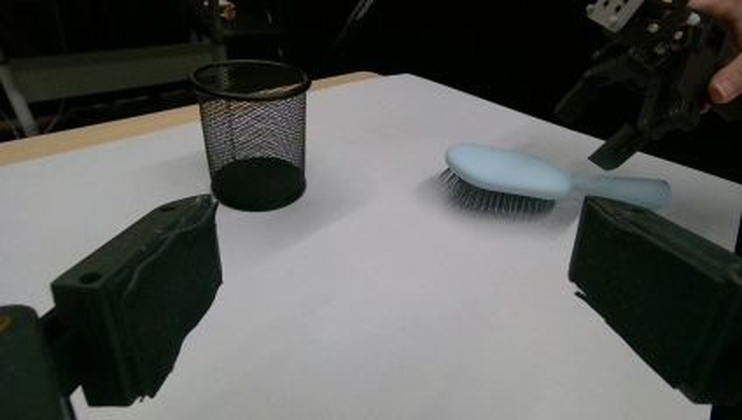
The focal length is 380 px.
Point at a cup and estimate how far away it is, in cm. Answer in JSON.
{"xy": [252, 132], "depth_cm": 27.4}
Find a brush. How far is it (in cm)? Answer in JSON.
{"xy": [506, 172], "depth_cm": 33.7}
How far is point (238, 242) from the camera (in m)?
0.28
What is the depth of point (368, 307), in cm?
24.7
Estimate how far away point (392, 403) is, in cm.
19.6
